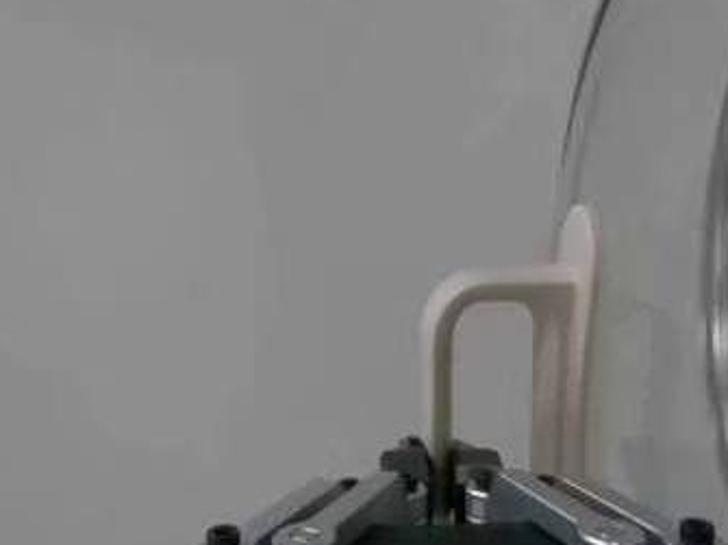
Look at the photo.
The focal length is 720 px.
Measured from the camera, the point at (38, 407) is 56.5 centimeters away.
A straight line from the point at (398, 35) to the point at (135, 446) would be 37.3 centimeters long.
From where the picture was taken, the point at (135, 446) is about 56.4 centimeters away.
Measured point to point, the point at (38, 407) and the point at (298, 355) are 20.8 centimeters apart.
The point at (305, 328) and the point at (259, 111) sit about 16.6 centimeters from each other.
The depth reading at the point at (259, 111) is 53.9 centimeters.
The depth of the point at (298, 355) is 55.2 centimeters.
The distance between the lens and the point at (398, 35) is 52.9 centimeters.
